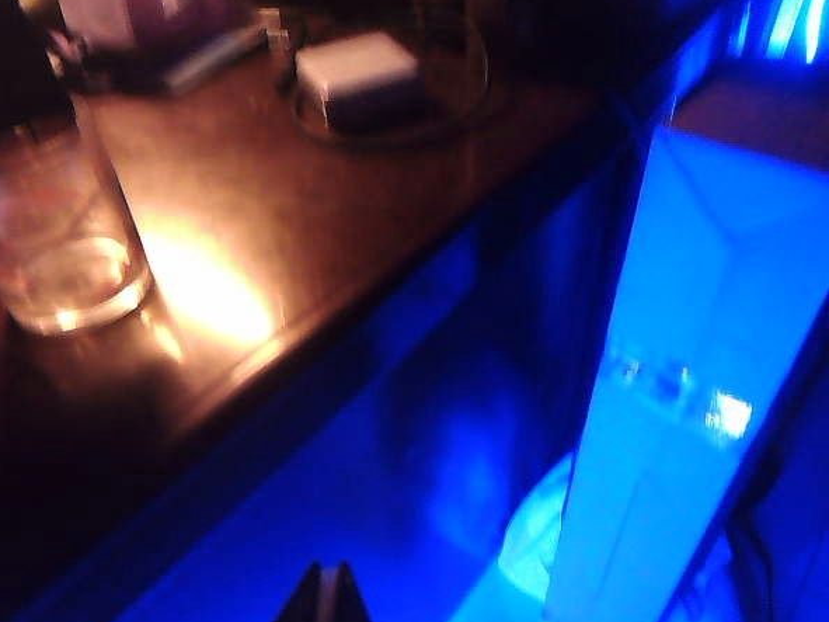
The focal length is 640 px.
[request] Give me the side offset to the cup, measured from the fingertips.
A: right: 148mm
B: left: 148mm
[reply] B
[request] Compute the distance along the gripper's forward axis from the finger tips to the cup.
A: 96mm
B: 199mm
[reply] B
